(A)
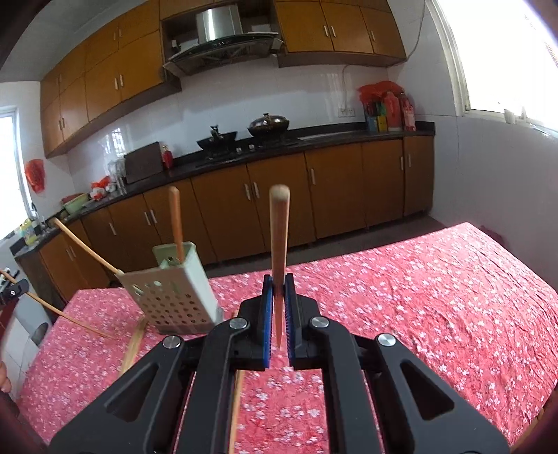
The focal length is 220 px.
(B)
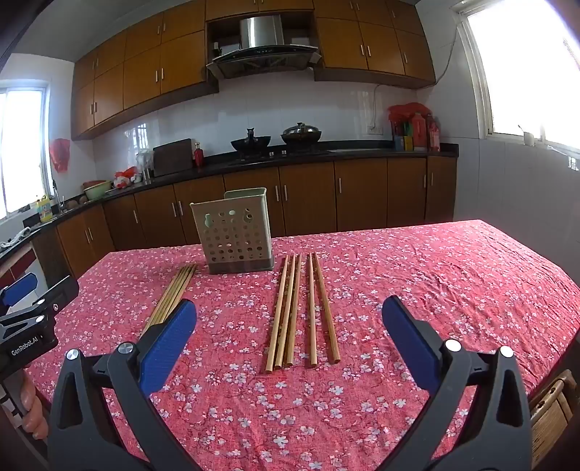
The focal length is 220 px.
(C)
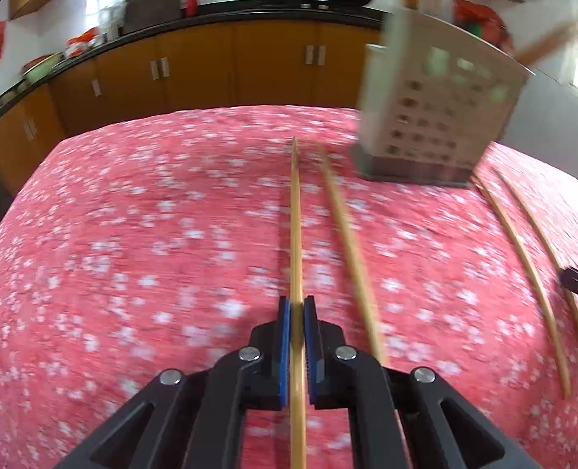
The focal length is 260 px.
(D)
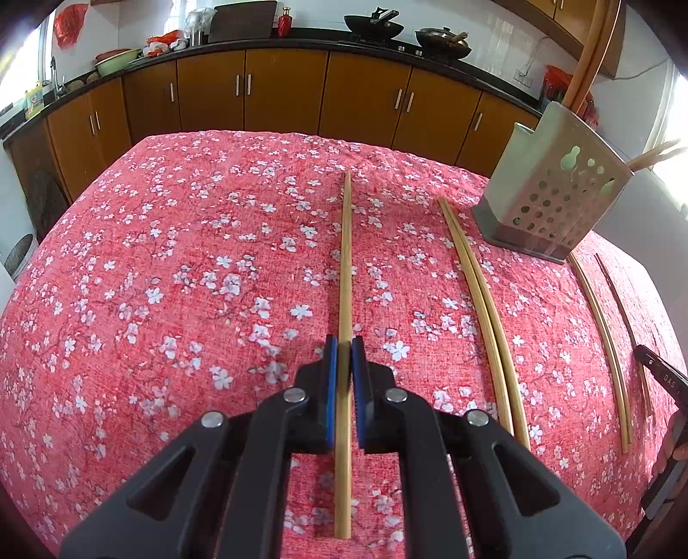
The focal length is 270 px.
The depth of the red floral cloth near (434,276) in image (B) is 0.32 meters.
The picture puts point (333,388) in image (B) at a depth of 0.18 meters.
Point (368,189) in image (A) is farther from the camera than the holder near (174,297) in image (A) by 1.19 meters.
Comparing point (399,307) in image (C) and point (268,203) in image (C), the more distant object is point (268,203) in image (C).
